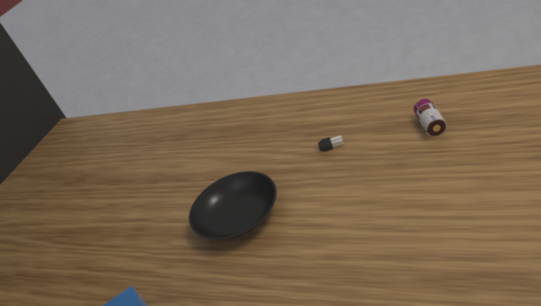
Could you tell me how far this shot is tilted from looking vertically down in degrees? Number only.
55
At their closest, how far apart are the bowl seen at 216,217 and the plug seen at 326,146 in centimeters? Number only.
8.4
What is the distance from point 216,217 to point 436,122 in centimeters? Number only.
29.6
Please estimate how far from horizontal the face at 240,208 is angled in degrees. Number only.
0
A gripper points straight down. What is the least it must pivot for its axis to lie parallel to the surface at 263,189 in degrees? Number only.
49
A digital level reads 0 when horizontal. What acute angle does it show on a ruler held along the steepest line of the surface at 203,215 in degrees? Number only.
39
